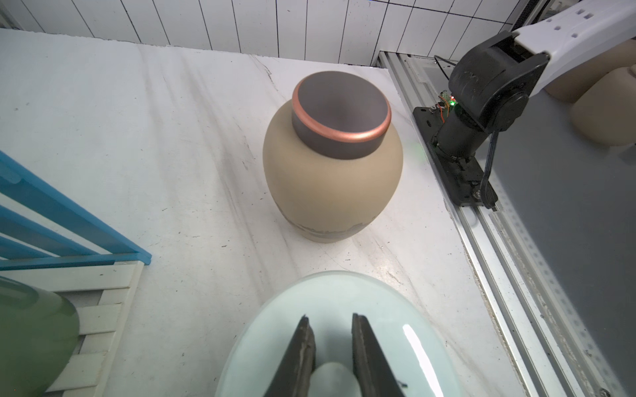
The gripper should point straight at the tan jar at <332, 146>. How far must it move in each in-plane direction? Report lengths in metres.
Right 0.003 m and up 0.053 m.
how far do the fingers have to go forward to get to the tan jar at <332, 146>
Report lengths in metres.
0.074 m.
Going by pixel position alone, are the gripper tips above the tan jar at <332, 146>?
No.
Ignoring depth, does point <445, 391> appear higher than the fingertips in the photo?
No.
